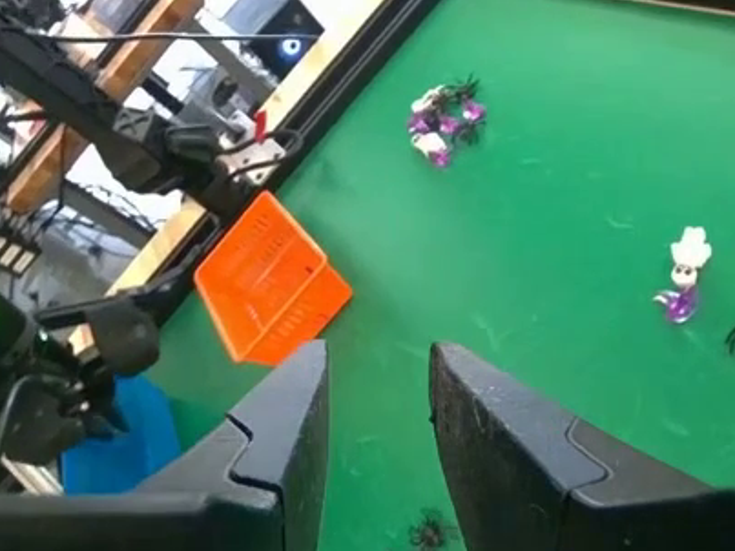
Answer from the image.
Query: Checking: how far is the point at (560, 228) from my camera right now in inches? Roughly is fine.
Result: 16
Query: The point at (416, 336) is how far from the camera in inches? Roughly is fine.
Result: 18
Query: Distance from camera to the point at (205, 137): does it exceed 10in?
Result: yes
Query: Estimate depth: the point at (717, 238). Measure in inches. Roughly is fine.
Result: 14
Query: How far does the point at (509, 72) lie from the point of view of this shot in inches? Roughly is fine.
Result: 21
